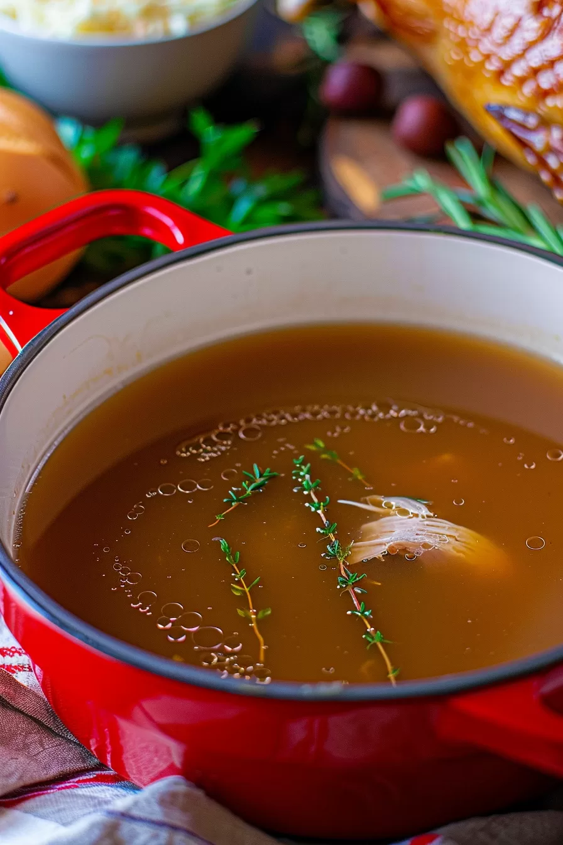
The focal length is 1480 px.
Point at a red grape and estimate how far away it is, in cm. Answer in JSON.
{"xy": [424, 125], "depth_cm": 65.9}
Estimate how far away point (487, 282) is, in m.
0.511
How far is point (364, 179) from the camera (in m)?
0.654
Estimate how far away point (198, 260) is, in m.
0.493
